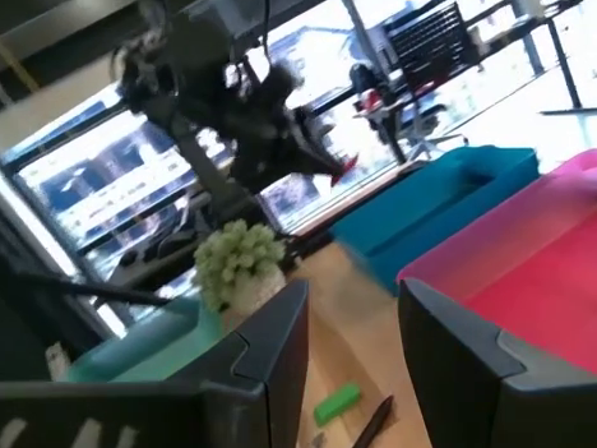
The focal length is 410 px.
Query: How far off is the spot at [500, 63] from whoever took this picture? Reply in plain English.
Result: Approximately 3.41 meters.
Query: Measure how far the spot at [56, 206] and the spot at [570, 216] are from each other. Reply in plain English.
Result: Looks like 3.75 meters.
Query: Quick one: depth of the spot at [207, 280]? Reply in plain English.
Result: 0.62 meters, roughly.
Query: Would the spot at [56, 206] be more than 8 meters from the camera in this shot?
Result: No
Query: From this vantage point, how far off is the spot at [570, 216]? Reply in plain English.
Result: The spot at [570, 216] sits about 0.43 meters away.
Query: Say which is nearer to the lens: the spot at [547, 88] or the spot at [417, 241]. Reply in plain English.
Result: The closer one is the spot at [417, 241].
Query: How much is the distance from the spot at [296, 23] to the spot at [417, 241]? Reply in plain English.
Result: Roughly 3.23 meters.
